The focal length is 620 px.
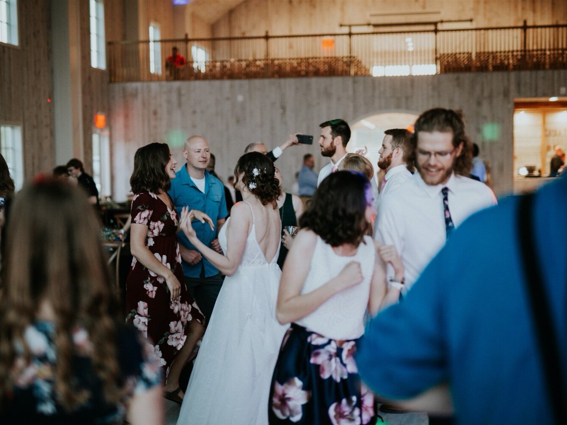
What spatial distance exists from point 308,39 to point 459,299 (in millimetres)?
21057

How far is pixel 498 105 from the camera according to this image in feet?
47.3

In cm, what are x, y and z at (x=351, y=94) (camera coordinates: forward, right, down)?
(1472, 163, -281)

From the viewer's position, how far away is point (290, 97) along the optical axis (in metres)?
14.8

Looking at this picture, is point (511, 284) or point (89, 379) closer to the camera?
point (511, 284)

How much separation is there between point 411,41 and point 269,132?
7959 mm

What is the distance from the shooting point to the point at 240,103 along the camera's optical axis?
49.2 feet

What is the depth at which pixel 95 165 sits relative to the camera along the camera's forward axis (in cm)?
1491

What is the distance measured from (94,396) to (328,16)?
68.5 ft

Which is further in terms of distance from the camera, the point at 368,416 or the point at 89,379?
the point at 368,416

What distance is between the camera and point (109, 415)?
1415 millimetres

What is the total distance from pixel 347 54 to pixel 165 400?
16920 millimetres

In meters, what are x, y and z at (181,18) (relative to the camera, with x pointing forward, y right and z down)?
(19.05, -3.15, -6.02)

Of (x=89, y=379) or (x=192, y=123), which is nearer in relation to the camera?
(x=89, y=379)

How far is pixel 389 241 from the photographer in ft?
9.35

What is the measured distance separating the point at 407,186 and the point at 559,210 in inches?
80.4

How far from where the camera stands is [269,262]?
3.69m

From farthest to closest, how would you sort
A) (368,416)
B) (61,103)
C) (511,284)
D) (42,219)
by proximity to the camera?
(61,103)
(368,416)
(42,219)
(511,284)

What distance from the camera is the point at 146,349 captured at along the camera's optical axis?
147cm

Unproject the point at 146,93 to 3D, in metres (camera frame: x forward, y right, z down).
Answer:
(15.27, -3.42, -2.96)

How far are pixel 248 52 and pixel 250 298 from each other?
1774 cm

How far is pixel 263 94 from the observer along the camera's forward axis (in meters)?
14.9

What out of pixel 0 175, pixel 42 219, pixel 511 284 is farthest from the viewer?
pixel 0 175
